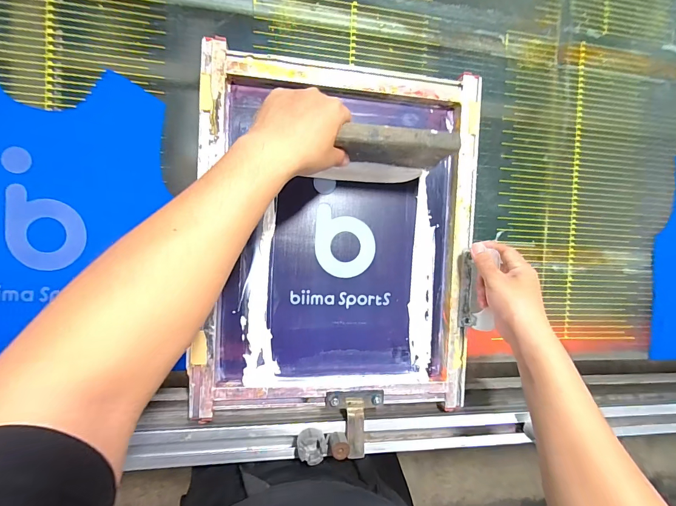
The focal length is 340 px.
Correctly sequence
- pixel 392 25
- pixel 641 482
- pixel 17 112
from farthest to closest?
pixel 392 25, pixel 17 112, pixel 641 482

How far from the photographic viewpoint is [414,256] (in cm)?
53.2

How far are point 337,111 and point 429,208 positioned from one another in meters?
0.24

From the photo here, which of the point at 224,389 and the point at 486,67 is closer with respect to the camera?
the point at 224,389

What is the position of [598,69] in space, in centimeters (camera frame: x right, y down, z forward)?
(43.5, -30.6, 58.4)

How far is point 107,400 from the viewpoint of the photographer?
0.596ft

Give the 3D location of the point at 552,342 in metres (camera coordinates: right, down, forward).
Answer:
(0.239, 0.100, 0.388)

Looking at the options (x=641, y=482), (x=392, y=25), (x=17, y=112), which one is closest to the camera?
(x=641, y=482)

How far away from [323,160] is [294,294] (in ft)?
0.73

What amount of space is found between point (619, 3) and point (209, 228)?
0.77m

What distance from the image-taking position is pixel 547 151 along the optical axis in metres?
0.56

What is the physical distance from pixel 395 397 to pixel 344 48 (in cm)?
52.3

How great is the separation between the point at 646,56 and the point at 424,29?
1.286 ft

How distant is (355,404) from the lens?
49.4cm

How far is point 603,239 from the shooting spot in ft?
2.04

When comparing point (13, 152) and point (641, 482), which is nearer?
point (641, 482)

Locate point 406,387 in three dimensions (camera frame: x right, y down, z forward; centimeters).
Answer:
(10.1, 20.0, 51.1)

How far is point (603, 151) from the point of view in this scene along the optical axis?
0.61 metres

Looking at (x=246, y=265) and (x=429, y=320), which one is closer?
(x=246, y=265)

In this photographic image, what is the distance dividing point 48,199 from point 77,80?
16.0 centimetres

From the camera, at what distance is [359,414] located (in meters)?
0.49

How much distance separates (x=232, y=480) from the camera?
471 millimetres

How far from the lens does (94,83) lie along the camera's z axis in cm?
44.8
